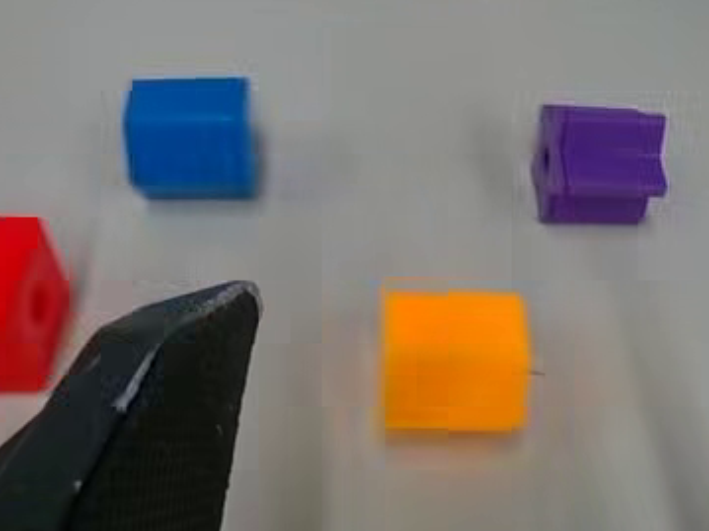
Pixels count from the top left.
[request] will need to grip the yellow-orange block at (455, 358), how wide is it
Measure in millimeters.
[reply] 31 mm
